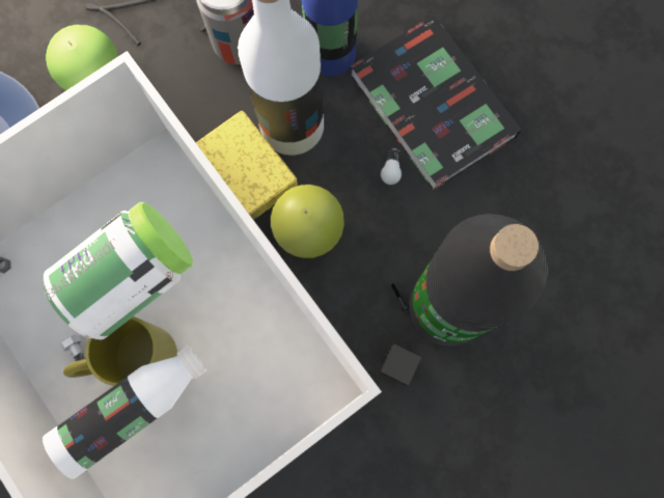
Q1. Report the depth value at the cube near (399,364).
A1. ~0.742m.

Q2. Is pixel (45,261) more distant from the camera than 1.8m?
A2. No.

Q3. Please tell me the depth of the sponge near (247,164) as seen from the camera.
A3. ~0.789m.

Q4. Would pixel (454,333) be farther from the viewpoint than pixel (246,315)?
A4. No.

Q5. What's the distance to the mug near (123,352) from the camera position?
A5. ~0.773m.

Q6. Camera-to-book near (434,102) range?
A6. ~0.815m.

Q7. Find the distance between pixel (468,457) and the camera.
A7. ~0.752m.

